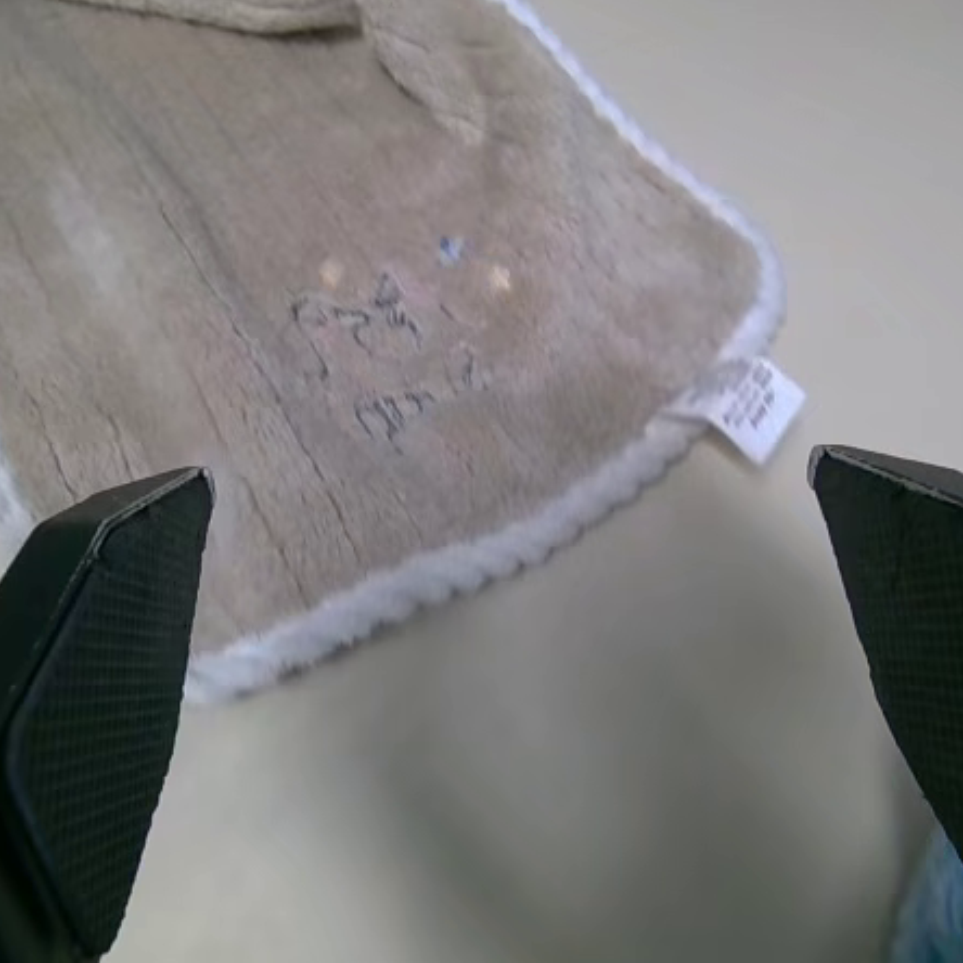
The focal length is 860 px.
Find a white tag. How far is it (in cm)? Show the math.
Position in the image: (751, 404)
Edge pixels: (708, 378), (787, 428)
Apparent size = sqrt((787 - 708)^2 + (428 - 378)^2) = 93 px
Physical size: about 2.0 cm
Depth = focal length * physical size / apparent size = 860 * 2.0 / 93 = 18.5 cm
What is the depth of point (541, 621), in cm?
15.5
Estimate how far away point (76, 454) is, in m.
0.164
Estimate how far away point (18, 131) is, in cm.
21.9
